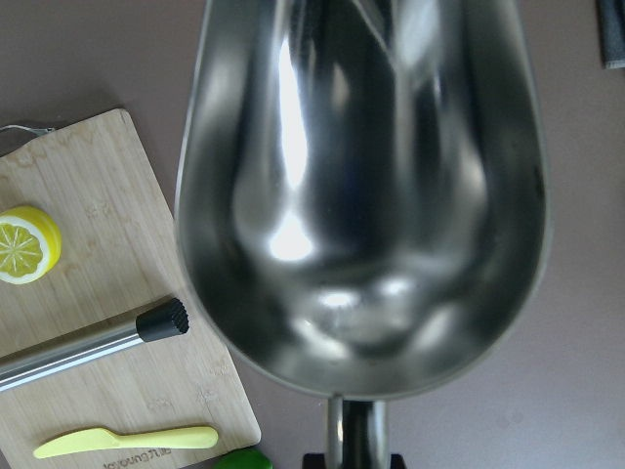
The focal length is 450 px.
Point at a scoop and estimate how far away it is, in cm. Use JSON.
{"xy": [361, 199], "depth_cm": 18.9}
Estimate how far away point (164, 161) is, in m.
0.391
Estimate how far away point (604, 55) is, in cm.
37.9
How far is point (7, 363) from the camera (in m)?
0.393
